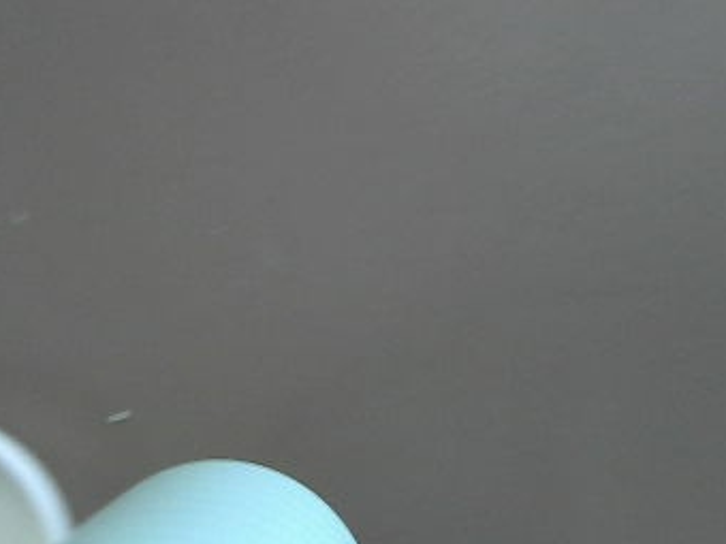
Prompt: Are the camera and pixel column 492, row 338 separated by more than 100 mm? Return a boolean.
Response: True

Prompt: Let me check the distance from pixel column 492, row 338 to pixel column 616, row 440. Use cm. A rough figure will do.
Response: 3 cm.

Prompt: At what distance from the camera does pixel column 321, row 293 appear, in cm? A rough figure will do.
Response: 22 cm.

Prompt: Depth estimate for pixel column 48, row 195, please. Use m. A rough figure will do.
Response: 0.23 m.

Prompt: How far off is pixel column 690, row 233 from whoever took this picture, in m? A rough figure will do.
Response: 0.22 m.

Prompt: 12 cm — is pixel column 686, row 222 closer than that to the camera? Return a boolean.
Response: False

